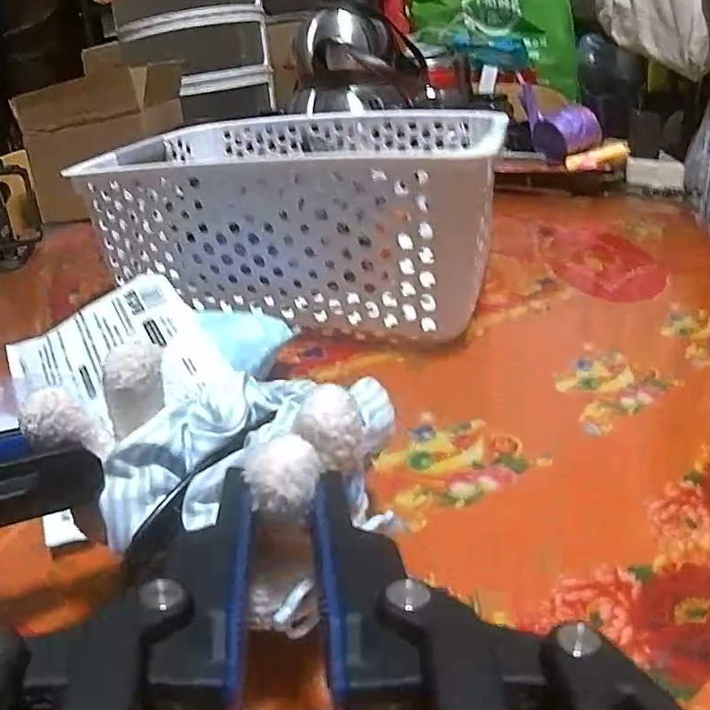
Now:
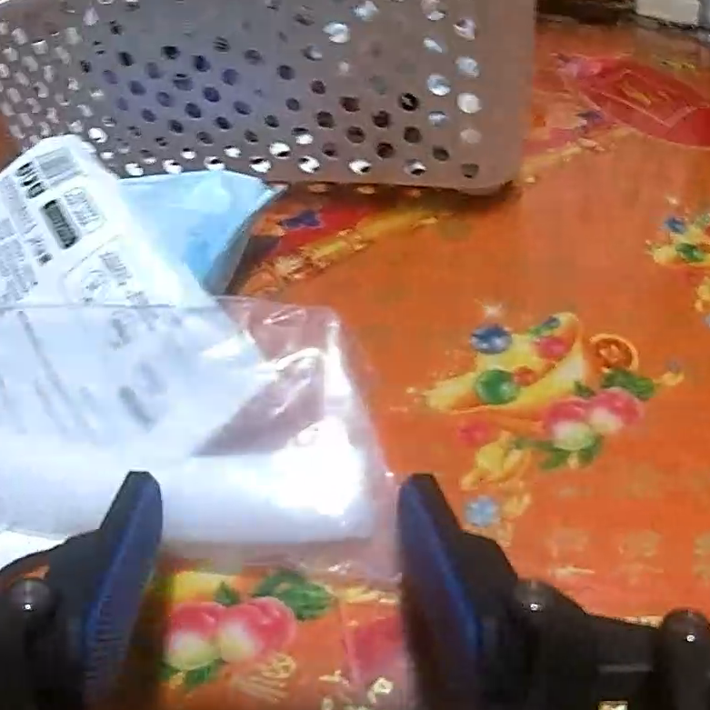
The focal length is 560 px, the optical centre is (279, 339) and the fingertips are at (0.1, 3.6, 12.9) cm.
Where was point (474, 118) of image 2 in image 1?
[431, 291]
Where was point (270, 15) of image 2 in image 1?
[299, 211]
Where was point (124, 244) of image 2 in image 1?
[195, 354]
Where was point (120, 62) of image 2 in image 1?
[198, 229]
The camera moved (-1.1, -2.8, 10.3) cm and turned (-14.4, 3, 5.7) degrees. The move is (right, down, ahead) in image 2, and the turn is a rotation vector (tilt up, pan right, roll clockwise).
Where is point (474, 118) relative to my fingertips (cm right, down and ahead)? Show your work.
Same point in image 1: (431, 291)
Lens distortion: too large to triangulate
Depth by eye: about 19.4 cm
Right of the camera: about 7.5 cm
Down from the camera: about -8.5 cm
From the fingertips = (right, down, depth) - fingertips = (7.5, -8.5, 19.4) - (0.1, 3.6, 12.9) = (7.4, -12.1, 6.5) cm
Between the fingers? no
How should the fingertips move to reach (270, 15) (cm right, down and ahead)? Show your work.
Same point in image 1: (299, 211)
Lens distortion: too large to triangulate
Depth by eye: about 18.1 cm
Right of the camera: about -0.3 cm
Down from the camera: about -11.9 cm
From the fingertips = (right, down, depth) - fingertips = (-0.3, -11.9, 18.1) - (0.1, 3.6, 12.9) = (-0.4, -15.5, 5.2) cm
Between the fingers? no
